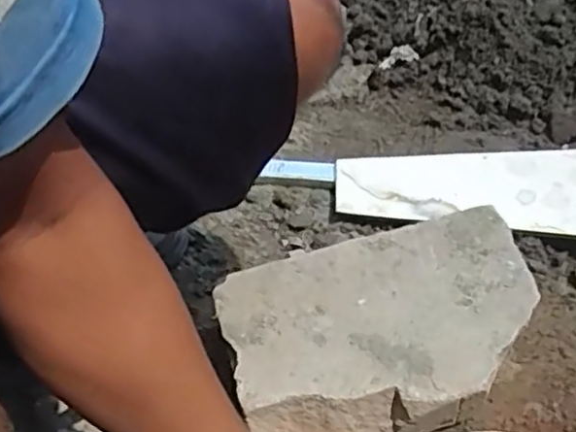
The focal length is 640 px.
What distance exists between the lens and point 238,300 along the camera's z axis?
0.618m

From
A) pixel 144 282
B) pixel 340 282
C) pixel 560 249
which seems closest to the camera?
pixel 144 282

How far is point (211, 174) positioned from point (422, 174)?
35.5 centimetres

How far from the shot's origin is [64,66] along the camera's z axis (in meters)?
0.316

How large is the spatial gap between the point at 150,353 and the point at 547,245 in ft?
1.612

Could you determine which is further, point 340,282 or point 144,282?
point 340,282

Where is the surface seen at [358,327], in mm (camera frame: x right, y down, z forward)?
(66, 103, 583)

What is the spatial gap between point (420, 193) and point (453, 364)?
0.252 metres

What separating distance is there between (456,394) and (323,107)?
48.9cm

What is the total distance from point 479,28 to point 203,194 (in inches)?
20.97

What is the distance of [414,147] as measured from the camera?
82.8cm

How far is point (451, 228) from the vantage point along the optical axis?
65.1 centimetres

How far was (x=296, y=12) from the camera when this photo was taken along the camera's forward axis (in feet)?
1.483

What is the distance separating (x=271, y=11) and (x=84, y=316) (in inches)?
8.55

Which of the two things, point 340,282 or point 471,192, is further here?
point 471,192

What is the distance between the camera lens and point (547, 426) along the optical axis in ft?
1.884

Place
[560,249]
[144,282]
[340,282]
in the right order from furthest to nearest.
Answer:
[560,249] → [340,282] → [144,282]

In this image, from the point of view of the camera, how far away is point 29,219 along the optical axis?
0.345 meters

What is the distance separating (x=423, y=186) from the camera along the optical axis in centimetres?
74.6

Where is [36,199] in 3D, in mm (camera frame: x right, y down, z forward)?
(-118, -5, 344)

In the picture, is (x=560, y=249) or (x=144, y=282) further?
(x=560, y=249)

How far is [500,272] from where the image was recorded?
1.984 feet

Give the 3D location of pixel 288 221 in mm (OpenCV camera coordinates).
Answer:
(4, 10, 778)
